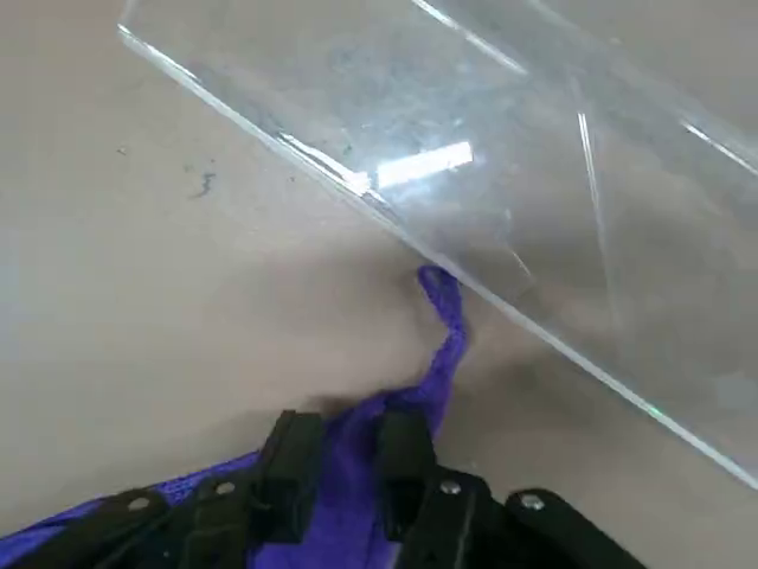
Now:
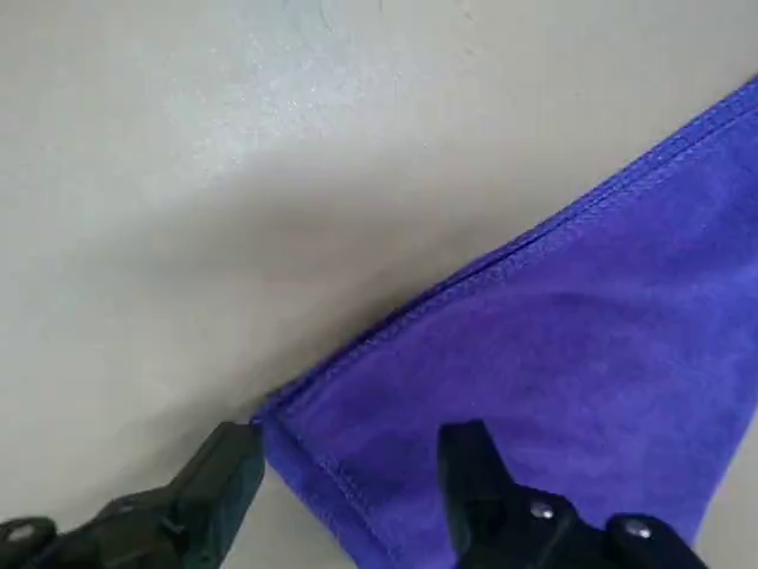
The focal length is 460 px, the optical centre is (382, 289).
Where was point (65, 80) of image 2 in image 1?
out of view
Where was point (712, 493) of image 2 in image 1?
out of view
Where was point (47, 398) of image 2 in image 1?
out of view
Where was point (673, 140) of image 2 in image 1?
[240, 459]
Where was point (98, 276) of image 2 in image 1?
out of view
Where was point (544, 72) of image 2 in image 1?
[136, 385]
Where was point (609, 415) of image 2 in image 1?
out of view
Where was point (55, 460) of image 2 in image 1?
out of view
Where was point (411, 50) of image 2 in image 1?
[41, 351]
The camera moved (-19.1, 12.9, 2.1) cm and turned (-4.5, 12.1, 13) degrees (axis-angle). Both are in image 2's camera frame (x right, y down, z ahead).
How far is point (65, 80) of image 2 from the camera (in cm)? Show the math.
Same point in image 1: out of view, so can't triangulate
Depth ≈ 13.7 cm
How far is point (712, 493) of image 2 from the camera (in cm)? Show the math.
Same point in image 1: out of view, so can't triangulate
Depth ≈ 20.5 cm
